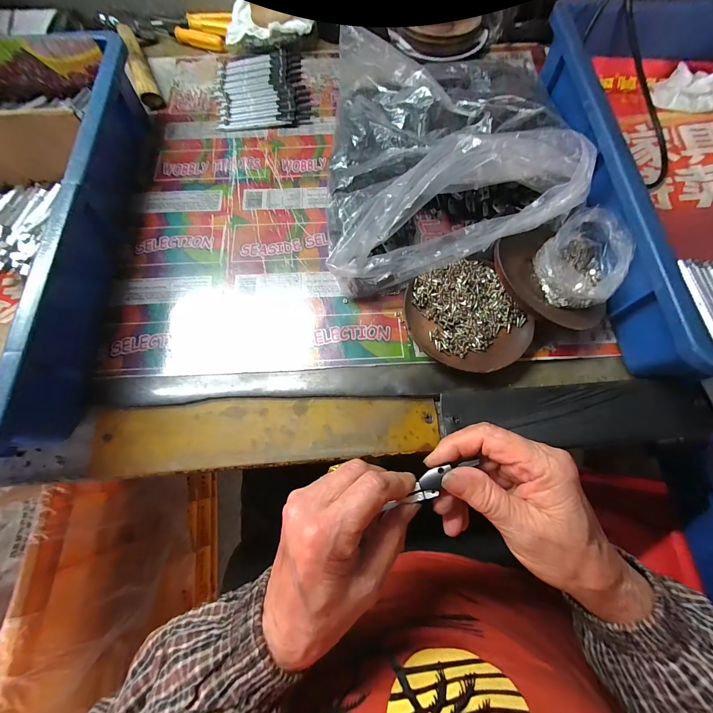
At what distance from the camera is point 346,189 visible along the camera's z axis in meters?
0.32

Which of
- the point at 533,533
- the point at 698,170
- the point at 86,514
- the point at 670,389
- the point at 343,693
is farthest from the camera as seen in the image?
the point at 86,514

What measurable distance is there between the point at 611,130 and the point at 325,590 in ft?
1.38

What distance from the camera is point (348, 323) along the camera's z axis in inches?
11.57

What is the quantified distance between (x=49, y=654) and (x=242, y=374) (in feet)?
1.32

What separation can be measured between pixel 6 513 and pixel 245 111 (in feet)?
2.35

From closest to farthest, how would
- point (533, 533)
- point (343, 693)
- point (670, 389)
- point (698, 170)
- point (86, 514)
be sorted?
point (533, 533) < point (343, 693) < point (670, 389) < point (698, 170) < point (86, 514)

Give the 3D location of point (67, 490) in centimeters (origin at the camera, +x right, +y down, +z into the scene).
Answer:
(-34.9, 16.2, 37.3)

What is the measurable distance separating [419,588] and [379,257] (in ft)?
0.96

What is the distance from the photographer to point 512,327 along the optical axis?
28.4 cm

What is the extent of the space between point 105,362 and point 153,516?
0.37 m

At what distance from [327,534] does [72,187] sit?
329 millimetres

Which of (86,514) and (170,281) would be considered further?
(86,514)

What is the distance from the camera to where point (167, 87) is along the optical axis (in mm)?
405

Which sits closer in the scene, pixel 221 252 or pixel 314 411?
pixel 314 411

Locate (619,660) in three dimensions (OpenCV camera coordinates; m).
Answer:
(0.163, 0.189, 0.192)

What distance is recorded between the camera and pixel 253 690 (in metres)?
0.16

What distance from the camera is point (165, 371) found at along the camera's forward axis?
278mm

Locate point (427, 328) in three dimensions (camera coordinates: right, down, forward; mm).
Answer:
(64, -26, 280)

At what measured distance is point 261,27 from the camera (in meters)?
0.41

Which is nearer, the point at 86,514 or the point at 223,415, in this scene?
the point at 223,415

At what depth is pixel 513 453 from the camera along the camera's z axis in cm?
18.4

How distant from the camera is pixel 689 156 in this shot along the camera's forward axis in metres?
0.36
